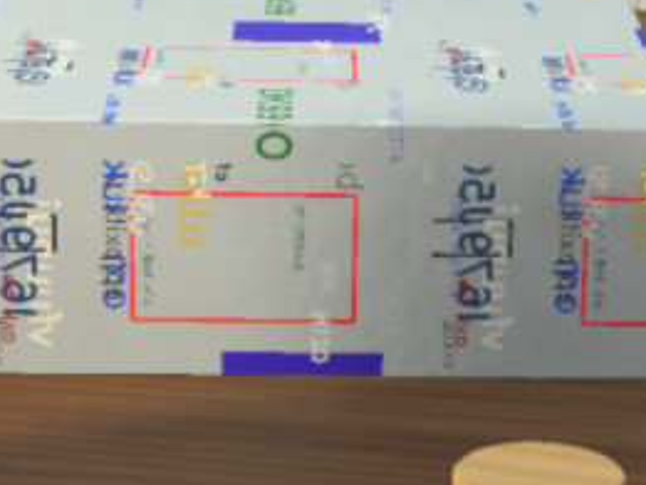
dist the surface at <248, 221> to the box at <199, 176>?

Approx. 15 millimetres.

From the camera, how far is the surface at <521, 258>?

Approx. 628 millimetres.

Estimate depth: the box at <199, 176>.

Approx. 622 millimetres.

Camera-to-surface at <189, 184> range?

Approx. 623 millimetres.

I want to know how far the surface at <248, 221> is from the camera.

Approx. 626 millimetres.

